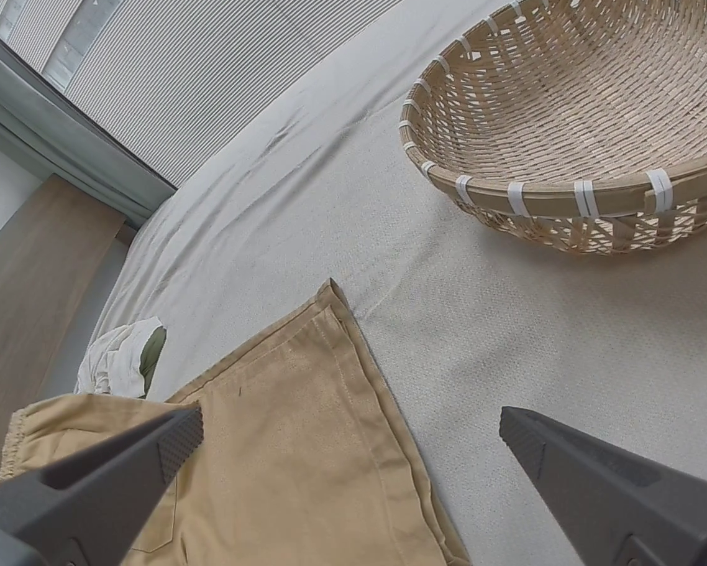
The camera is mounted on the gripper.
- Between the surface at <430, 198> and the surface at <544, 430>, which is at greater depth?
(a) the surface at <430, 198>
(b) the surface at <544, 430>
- (a)
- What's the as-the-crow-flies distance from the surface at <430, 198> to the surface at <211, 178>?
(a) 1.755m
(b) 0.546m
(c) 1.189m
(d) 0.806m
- (d)
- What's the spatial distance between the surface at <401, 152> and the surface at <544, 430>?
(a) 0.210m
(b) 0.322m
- (b)
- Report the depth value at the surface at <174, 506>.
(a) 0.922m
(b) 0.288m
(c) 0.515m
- (b)
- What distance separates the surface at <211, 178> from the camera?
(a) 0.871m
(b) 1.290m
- (a)
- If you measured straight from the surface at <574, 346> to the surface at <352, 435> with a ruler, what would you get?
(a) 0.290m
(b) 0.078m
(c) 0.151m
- (c)
